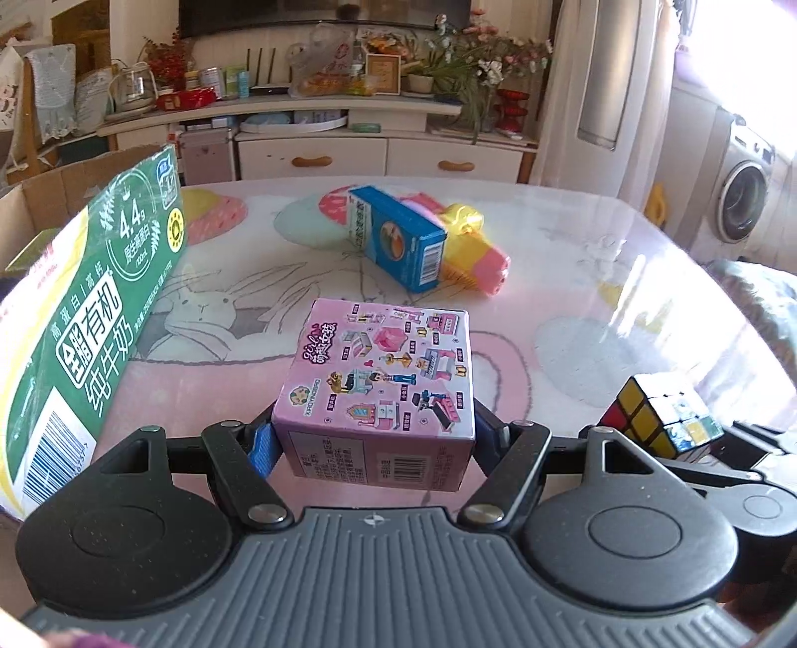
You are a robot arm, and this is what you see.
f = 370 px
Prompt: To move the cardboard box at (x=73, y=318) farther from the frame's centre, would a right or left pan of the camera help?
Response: right

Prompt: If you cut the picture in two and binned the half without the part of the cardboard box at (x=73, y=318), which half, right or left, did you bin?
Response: right

